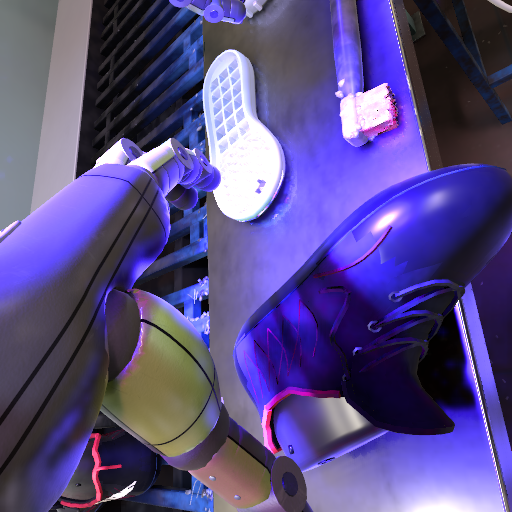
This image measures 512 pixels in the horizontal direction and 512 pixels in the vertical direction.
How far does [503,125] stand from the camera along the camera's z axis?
996 millimetres

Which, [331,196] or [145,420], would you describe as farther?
[331,196]

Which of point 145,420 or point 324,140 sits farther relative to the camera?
point 324,140

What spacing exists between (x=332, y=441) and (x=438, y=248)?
12.0 centimetres

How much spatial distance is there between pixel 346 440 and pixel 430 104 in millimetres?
1116

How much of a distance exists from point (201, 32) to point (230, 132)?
269mm

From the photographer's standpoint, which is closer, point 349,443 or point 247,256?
point 349,443

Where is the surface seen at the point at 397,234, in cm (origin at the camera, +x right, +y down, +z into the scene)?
(6.6, -1.0, 19.9)

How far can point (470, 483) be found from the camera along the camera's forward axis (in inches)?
9.01

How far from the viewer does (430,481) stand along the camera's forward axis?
24.3 centimetres

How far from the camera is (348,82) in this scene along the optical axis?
0.322 meters

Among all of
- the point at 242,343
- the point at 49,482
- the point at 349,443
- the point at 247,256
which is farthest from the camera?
the point at 247,256

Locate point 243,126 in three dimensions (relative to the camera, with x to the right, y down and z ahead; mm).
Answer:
(-12, -127, 420)

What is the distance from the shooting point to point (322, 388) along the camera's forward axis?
23.1 centimetres

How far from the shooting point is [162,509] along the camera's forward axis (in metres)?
0.531

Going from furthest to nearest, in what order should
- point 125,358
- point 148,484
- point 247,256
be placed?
point 148,484
point 247,256
point 125,358

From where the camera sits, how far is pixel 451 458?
0.238 meters

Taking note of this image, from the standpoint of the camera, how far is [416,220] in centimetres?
19.5

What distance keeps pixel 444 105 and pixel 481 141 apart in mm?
153

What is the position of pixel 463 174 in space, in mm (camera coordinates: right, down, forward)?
(95, -37, 196)

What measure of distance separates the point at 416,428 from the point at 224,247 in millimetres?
255

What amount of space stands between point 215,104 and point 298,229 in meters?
0.188

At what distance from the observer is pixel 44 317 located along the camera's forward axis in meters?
0.078
